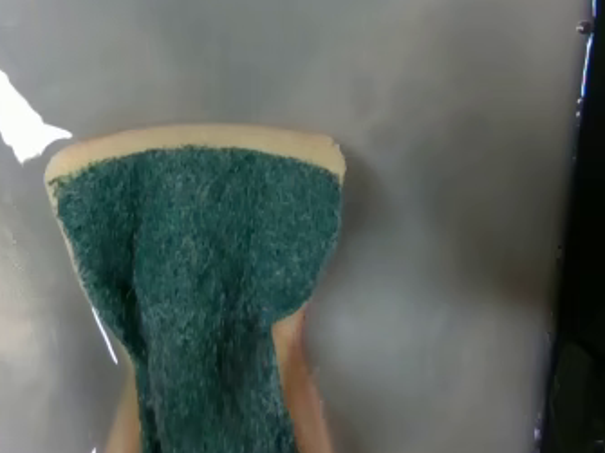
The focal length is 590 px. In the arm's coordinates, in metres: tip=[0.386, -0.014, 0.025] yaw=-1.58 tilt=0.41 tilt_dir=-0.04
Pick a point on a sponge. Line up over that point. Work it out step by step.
Sponge: at (199, 204)
Where the gripper would land: (257, 354)
Offset right in the image ≈ -0.010 m
Offset up in the image ≈ 0.026 m
Image right, in the arm's axes = (cos(yaw), sin(yaw)) = (cos(-1.58), sin(-1.58)) = (-0.009, -1.000)
Image up, in the arm's axes = (-sin(yaw), cos(yaw)) = (1.000, -0.009)
Move = offset right × image right + offset up × image up = -0.010 × (-0.009, -1.000) + 0.026 × (1.000, -0.009) = (0.026, 0.010) m
Goal = tip + move = (0.386, -0.014) + (0.026, 0.010) = (0.412, -0.004) m
Distance to move = √(0.026² + 0.010²) = 0.028 m
Lined up before the move (within 0.02 m)? 0.028 ≥ 0.02, so no
